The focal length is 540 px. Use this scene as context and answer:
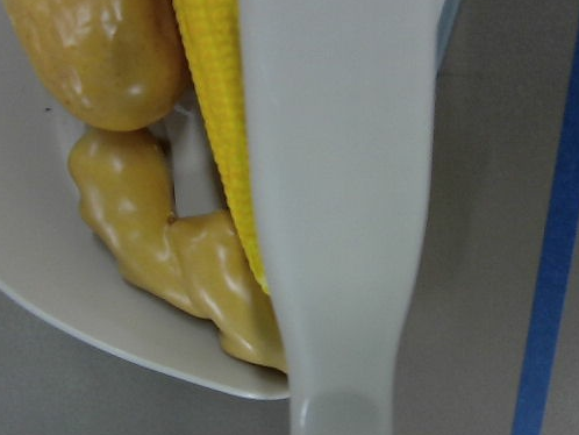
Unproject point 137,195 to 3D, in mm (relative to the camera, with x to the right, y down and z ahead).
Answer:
(-57, -8, 200)

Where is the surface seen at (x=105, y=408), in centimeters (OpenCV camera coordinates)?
(-9.3, 9.6, 27.0)

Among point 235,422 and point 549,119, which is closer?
point 549,119

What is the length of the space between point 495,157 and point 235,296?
10.3 centimetres

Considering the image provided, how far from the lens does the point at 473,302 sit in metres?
0.200

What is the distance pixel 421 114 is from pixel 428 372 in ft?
0.455

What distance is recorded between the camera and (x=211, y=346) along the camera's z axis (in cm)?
21.2

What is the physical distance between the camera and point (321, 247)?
0.355 ft

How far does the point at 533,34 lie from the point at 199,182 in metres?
0.130

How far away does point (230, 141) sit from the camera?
0.135 m

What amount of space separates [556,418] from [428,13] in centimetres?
16.9

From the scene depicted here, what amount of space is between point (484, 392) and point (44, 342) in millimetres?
209

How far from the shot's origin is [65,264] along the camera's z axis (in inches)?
8.55

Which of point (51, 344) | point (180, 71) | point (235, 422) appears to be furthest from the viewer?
point (51, 344)

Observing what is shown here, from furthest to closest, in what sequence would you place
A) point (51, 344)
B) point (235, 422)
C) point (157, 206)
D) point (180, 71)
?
1. point (51, 344)
2. point (235, 422)
3. point (157, 206)
4. point (180, 71)

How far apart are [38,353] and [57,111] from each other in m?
0.128

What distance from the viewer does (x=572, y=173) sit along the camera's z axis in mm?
181

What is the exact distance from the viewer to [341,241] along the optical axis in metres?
0.108

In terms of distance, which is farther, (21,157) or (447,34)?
(21,157)

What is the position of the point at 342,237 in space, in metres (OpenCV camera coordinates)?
(0.011, 0.004, 0.108)

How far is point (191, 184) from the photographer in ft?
0.712

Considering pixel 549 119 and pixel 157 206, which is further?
pixel 157 206

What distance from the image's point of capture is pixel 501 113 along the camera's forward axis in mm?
182
